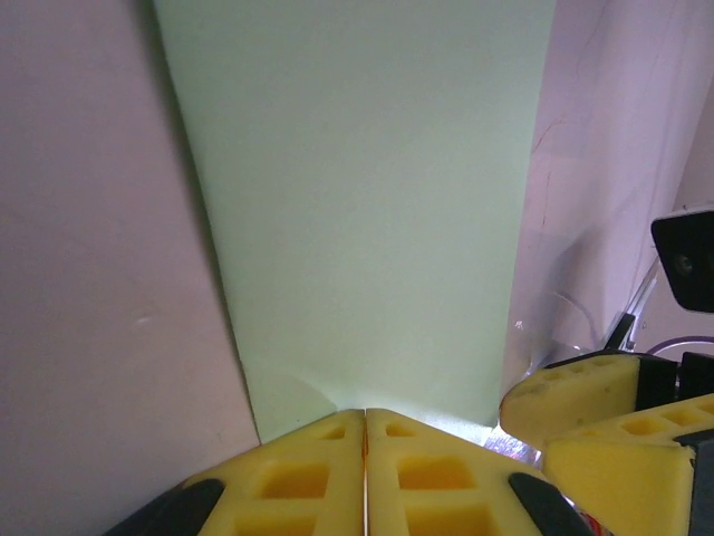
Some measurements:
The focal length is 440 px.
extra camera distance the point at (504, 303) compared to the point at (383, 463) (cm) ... 7.8
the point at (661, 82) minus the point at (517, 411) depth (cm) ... 6.4
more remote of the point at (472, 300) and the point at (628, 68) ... point at (628, 68)
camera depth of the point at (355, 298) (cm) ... 8.1
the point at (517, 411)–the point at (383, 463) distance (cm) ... 13.1
